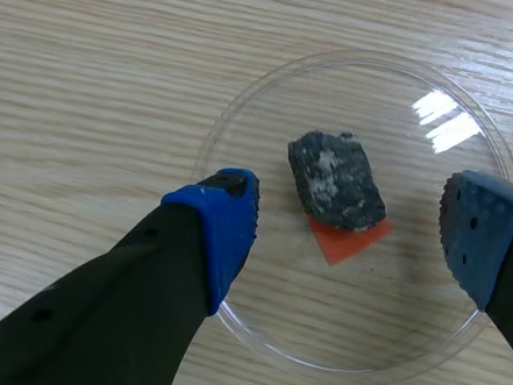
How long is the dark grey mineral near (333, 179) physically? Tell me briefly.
Approximately 2.9 centimetres.
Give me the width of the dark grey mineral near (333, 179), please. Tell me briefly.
About 2.0 centimetres across.
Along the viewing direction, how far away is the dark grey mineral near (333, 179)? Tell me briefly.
11.9 centimetres, roughly.
